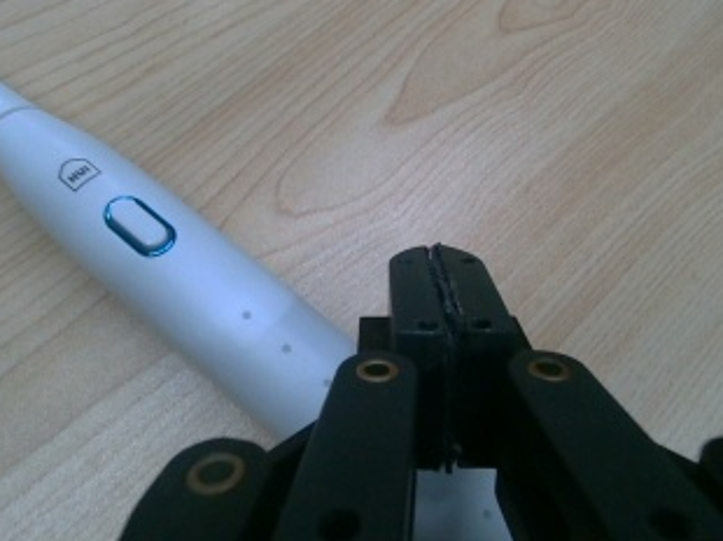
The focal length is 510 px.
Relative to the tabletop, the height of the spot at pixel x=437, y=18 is 0.0 cm.
